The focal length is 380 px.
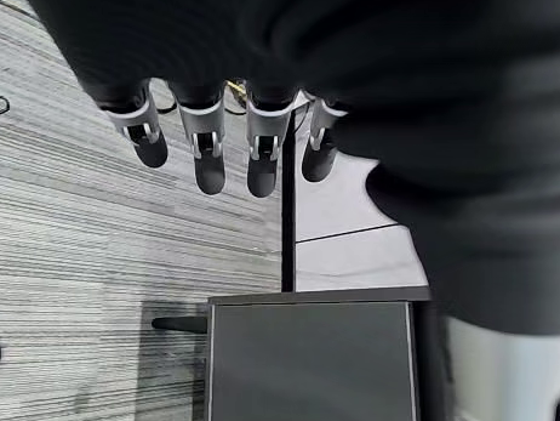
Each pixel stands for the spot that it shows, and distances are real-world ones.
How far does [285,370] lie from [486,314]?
47.6 centimetres

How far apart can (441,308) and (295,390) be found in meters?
0.457

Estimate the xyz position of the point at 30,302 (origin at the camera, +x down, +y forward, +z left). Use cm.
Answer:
(16.3, 63.1, 44.2)

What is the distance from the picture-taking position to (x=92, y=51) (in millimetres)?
83

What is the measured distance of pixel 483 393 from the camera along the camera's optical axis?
0.329 ft

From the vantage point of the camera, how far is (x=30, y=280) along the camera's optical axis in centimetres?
63.7

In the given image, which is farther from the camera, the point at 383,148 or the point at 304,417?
the point at 304,417

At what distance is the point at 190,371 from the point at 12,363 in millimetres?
377

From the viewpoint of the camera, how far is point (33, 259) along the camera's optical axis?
0.647m

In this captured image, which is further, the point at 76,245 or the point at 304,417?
the point at 76,245

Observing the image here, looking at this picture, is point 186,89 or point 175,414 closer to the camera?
point 186,89

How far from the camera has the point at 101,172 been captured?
766mm

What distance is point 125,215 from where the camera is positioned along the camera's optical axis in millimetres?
792

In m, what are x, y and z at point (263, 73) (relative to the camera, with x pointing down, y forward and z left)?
(-0.031, 0.089, 0.004)

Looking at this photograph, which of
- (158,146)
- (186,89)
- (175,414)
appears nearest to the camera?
(186,89)

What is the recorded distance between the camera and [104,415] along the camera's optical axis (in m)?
0.693

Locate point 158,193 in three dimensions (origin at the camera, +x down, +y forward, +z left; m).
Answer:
(-0.039, 0.861, 0.282)

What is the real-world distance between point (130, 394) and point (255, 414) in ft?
1.152

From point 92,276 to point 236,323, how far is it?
1.081 ft

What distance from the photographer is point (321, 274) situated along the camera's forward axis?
3.459ft

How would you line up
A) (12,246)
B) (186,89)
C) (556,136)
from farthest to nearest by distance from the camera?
1. (12,246)
2. (186,89)
3. (556,136)

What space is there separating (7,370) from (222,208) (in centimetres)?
58.4

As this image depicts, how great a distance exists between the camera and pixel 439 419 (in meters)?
0.384
